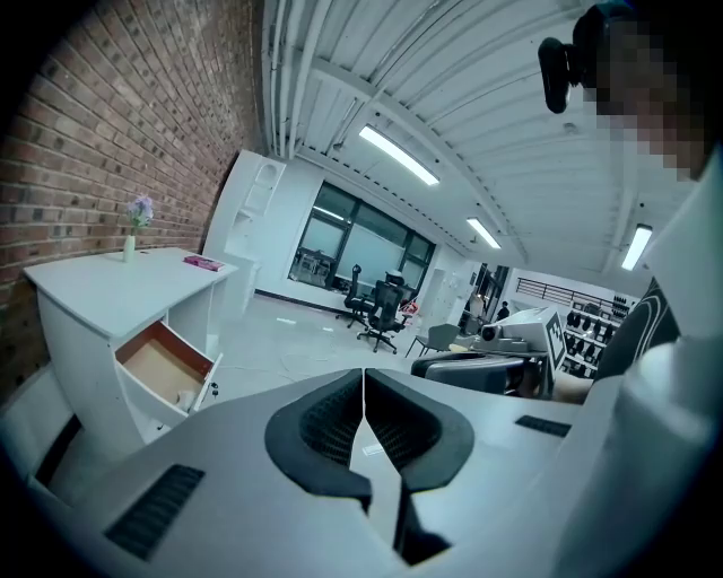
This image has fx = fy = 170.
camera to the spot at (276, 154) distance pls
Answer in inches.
It's 100.4 inches away.
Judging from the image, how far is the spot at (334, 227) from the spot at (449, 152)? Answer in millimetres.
Close to 2736 millimetres.
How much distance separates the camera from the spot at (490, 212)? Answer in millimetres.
Estimated at 2410 millimetres.
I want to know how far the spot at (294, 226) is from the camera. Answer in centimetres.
The depth is 321.6 centimetres.
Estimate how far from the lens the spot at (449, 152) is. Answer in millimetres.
Depth: 1755 millimetres.
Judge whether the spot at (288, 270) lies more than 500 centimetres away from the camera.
nope
